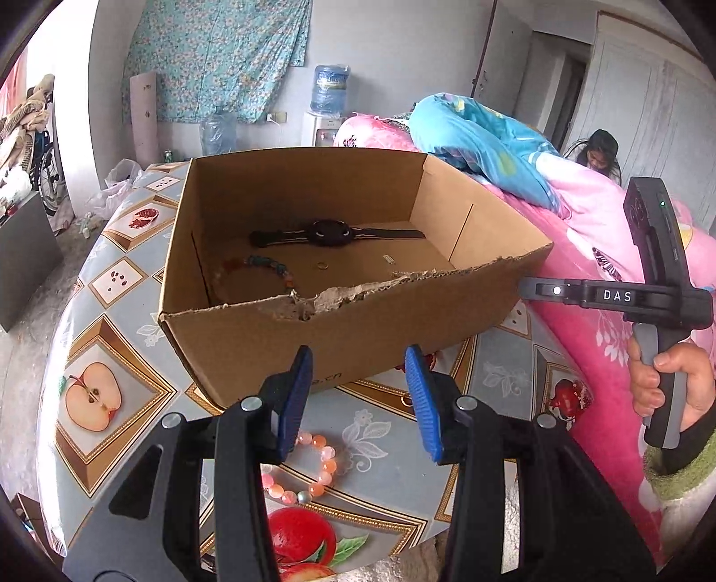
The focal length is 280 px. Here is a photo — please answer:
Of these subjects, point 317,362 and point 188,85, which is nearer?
point 317,362

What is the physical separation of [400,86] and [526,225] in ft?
7.411

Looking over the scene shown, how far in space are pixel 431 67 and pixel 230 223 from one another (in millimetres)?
2423

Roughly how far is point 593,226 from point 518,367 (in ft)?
1.504

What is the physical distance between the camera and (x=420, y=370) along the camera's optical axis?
0.331 ft

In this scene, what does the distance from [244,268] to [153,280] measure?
11.1cm

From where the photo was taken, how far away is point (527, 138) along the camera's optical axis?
593mm

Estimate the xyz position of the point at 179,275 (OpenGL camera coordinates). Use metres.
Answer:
(-0.105, 0.009, -0.138)

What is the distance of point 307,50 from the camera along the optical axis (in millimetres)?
1402

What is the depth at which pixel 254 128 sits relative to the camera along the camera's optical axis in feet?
5.655

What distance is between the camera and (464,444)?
0.065 metres

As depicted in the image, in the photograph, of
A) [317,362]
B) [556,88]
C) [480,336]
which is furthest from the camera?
[556,88]

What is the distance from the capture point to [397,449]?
0.579ft

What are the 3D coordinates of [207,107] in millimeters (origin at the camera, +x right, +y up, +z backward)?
(-1090, 1306, -1429)

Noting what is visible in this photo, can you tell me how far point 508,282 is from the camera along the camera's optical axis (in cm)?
19.9

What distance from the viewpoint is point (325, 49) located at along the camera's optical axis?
1.435 metres

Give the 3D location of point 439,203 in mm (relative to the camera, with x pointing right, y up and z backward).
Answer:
(109, 116, -343)

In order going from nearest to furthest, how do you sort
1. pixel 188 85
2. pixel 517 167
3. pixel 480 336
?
pixel 480 336 < pixel 517 167 < pixel 188 85

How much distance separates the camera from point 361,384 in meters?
0.212

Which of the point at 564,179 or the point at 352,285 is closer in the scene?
the point at 352,285

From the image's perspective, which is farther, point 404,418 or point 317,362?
point 404,418

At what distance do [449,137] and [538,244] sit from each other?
364mm

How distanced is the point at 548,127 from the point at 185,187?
3.932 metres
